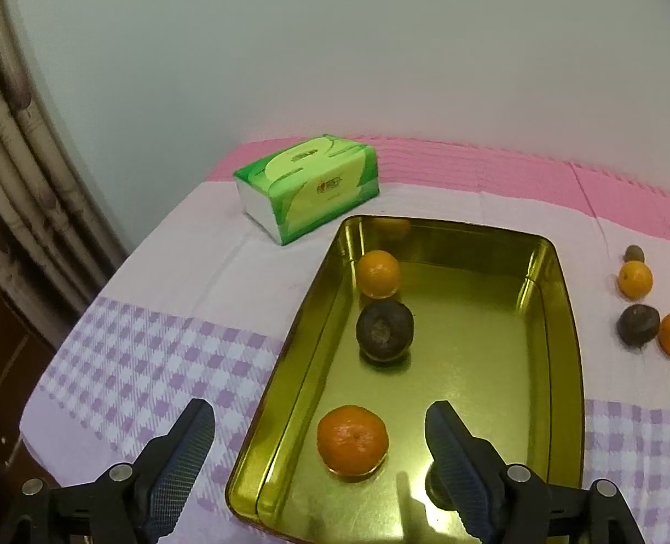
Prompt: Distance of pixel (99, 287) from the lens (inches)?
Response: That's 37 in.

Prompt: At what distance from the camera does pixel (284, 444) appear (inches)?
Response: 7 in or so.

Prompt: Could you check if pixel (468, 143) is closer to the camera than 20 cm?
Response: no

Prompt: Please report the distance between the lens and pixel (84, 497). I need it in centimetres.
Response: Roughly 5 cm from the viewpoint.

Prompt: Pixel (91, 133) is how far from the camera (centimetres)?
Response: I'd estimate 68 cm.

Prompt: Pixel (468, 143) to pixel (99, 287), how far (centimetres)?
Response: approx 113 cm

